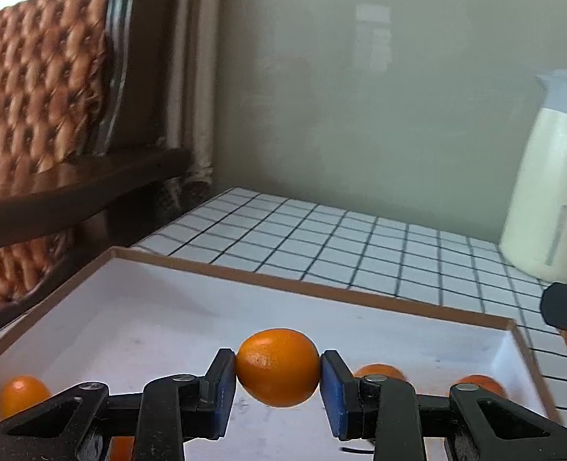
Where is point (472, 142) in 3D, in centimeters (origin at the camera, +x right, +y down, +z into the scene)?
(28.2, -13.5, 57.2)

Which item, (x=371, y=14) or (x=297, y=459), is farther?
(x=371, y=14)

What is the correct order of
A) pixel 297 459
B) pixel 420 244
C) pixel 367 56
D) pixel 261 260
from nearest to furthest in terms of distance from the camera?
pixel 297 459 → pixel 261 260 → pixel 420 244 → pixel 367 56

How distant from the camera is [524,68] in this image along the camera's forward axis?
20.17 inches

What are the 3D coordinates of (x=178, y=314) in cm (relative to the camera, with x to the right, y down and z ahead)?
(-8.3, 6.6, 31.9)

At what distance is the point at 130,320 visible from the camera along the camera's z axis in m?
0.308

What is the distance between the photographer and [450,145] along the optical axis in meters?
0.584

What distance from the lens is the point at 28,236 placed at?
0.355 meters

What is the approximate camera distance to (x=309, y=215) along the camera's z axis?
59.5 cm

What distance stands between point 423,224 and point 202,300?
0.425 meters

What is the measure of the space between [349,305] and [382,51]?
0.440 metres

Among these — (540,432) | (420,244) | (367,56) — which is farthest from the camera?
(367,56)

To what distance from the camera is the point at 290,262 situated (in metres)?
0.446

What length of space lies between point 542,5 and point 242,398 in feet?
2.127

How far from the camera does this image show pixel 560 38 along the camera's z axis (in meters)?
0.476

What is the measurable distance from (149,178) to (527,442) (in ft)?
1.796

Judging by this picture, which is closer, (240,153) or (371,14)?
(371,14)

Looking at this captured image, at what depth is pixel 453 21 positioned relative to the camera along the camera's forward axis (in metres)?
0.528

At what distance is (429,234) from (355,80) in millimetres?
256

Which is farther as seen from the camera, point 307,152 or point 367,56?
point 307,152

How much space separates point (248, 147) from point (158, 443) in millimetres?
648

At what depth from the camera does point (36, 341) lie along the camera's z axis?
0.758 feet

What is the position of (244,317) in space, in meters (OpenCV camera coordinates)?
(-0.030, 0.067, 0.316)
